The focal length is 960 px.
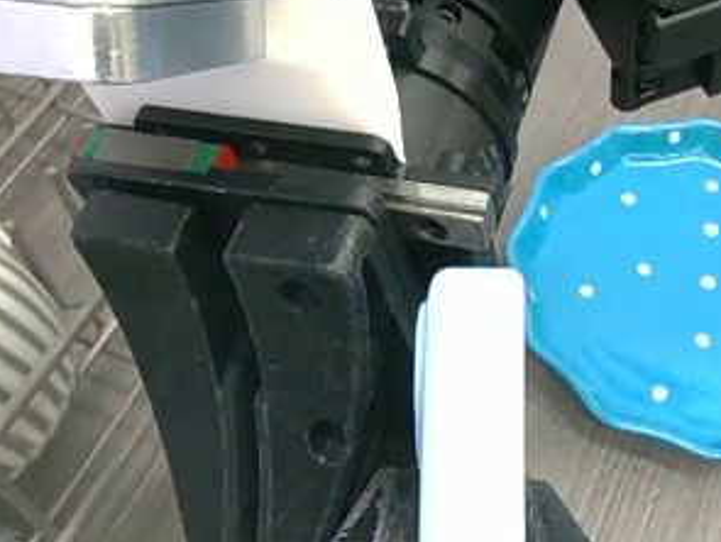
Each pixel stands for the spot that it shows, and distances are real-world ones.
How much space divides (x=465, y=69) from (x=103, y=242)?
0.085 metres

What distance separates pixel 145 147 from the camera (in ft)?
0.578

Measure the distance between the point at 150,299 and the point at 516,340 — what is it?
84mm

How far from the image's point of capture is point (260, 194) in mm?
163

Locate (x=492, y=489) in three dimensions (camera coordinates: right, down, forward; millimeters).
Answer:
(15, 24, 103)

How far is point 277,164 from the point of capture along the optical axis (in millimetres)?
174

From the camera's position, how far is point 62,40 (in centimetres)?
12.1

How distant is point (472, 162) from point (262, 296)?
0.065 metres

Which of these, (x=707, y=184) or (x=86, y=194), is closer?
(x=86, y=194)

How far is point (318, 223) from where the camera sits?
15.8 centimetres

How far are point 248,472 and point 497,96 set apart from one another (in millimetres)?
96

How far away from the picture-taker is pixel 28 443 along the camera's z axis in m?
0.342

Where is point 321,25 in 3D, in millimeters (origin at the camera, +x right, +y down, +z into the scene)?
(-5, -37, 151)

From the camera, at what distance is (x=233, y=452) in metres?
0.188

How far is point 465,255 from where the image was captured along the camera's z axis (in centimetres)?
17.6

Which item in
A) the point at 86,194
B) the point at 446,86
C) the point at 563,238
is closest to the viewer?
the point at 86,194

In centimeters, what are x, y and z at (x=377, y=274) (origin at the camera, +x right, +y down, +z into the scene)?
(0.3, 0.1, 16.2)

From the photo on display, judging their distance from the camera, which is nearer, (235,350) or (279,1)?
(279,1)

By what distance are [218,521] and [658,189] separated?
36.3 centimetres

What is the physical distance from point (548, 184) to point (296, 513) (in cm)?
33.2

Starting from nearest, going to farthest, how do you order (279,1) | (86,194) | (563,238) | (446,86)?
(279,1), (86,194), (446,86), (563,238)

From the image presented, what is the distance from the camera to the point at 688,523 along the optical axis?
0.396m

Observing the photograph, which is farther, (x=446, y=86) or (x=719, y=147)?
(x=719, y=147)
